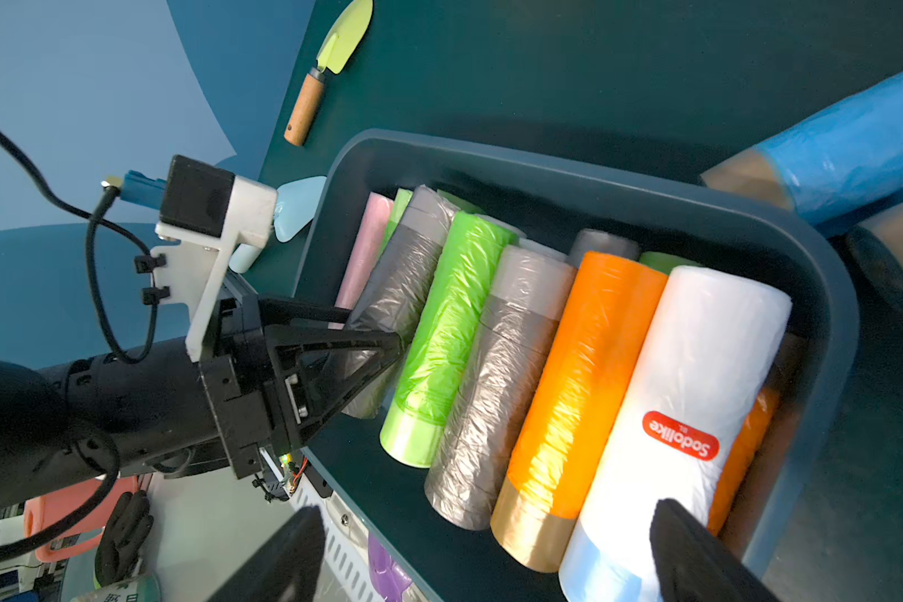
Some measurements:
By how much should the gripper move forward to bring its tips level with the orange roll located at (584,372) in centimeters? -> 9.0 centimetres
How far sideways must you move the gripper to be aligned with the orange roll located at (584,372) in centimeters? -> right by 5.0 centimetres
